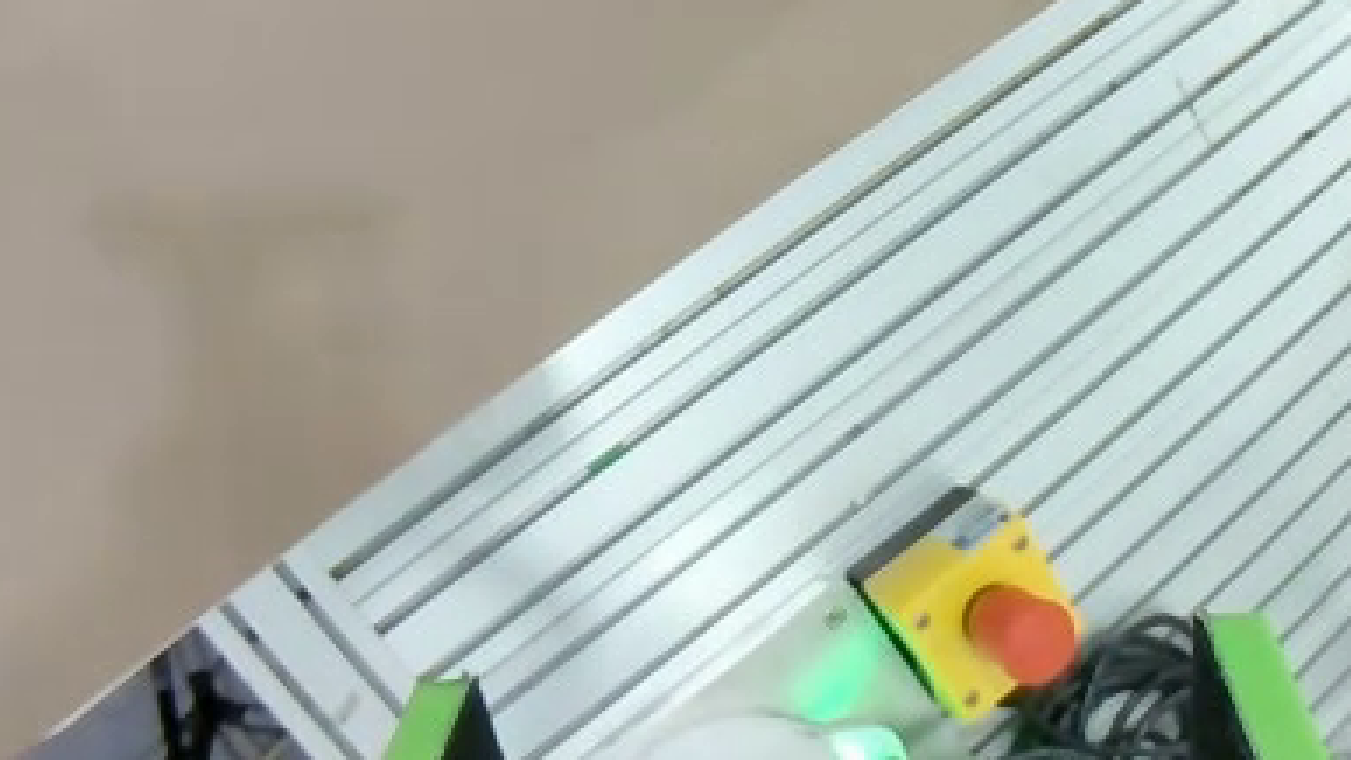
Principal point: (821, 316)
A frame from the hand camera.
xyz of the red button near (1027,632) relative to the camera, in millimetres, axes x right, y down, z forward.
(81, 131, 520)
